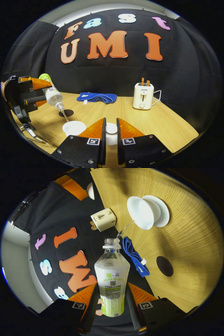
Prompt: how far away is the point at column 147, row 123 from the camera in this shot
Response: About 0.26 metres

Prompt: Which is closer to the camera if you compare the white teacup lid at pixel column 111, row 128 and the toaster at pixel column 143, row 96?
Response: The white teacup lid

Prompt: Estimate the distance from the camera to the point at column 126, row 111.
Response: About 0.39 metres

Prompt: ok so the point at column 139, row 94 and the point at column 155, row 121, which one is further away from the camera in this shot
Response: The point at column 139, row 94

Prompt: please estimate depth for the point at column 167, row 99
Response: About 0.50 metres

Prompt: Check whether the distance from the camera to the point at column 81, row 47 exceeds 0.24 metres. Write 1 for yes and 0 for no.
Response: 1

Prompt: How far does the white teacup lid at pixel column 111, row 128 sit from the toaster at pixel column 143, row 96?
Response: About 0.32 metres

